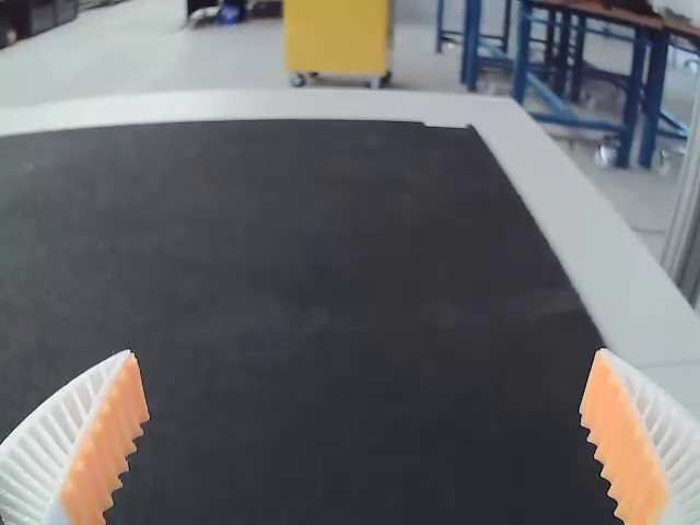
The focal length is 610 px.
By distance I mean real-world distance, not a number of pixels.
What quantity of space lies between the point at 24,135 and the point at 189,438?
2.518 ft

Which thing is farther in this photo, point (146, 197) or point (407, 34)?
point (407, 34)

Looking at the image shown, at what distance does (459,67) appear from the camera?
4.945m

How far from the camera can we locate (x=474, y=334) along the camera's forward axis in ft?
1.463

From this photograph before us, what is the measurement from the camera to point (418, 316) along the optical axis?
0.463 metres

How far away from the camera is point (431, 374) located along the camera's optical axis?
1.328 ft

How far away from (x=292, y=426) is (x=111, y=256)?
0.890 ft

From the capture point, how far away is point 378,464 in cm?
33.2

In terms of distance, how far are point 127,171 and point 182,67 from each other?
13.148ft

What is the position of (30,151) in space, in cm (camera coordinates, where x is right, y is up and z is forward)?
(-50.2, 19.0, 77.5)

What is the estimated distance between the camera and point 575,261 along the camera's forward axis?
1.829 ft

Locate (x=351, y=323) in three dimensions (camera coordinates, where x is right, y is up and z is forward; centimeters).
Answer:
(-0.5, -3.6, 45.2)

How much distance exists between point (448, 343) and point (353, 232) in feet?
0.598

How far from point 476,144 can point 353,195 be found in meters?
0.262

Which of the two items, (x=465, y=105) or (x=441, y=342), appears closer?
(x=441, y=342)

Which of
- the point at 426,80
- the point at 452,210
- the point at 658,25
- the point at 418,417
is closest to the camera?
the point at 418,417

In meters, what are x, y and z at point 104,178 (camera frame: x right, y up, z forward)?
(-0.313, 0.120, 0.676)

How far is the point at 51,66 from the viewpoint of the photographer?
462.4cm

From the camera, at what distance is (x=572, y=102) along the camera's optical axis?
4.327m

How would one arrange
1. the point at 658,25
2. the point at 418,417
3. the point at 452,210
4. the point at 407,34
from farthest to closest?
the point at 407,34, the point at 658,25, the point at 452,210, the point at 418,417

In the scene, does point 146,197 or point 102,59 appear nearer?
point 146,197

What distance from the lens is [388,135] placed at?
83.4cm

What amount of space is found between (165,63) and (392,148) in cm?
421.5
